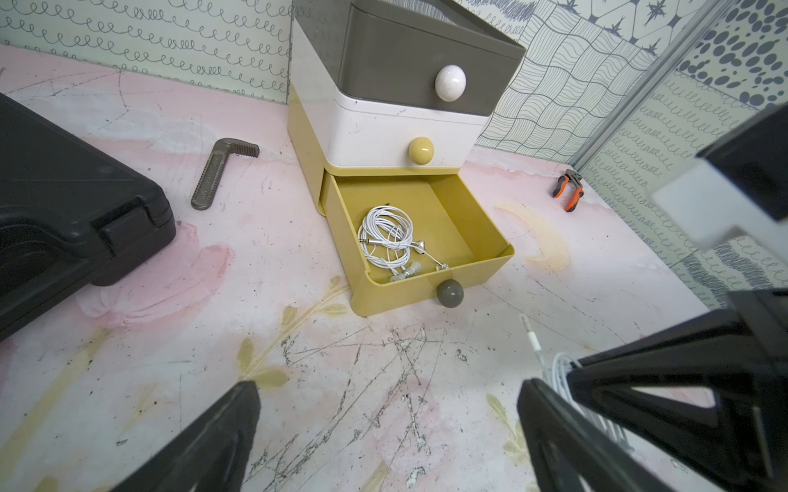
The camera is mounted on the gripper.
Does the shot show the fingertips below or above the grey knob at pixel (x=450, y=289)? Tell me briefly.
The fingertips appear below the grey knob at pixel (x=450, y=289) in the shot.

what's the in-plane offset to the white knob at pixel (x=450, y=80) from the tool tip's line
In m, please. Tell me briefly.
0.056 metres right and 0.095 metres up in the tool frame.

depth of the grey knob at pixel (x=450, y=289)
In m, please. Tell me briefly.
0.290 metres from the camera.

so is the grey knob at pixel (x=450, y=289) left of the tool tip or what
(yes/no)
No

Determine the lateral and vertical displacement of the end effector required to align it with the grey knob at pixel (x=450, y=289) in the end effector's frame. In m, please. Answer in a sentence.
In the tool frame, pointing the fingers straight at the grey knob at pixel (x=450, y=289) calls for a shift of 0.064 metres right and 0.087 metres down.

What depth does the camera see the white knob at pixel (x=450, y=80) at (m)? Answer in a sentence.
Its depth is about 0.253 metres.

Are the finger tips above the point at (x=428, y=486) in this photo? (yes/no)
Yes.

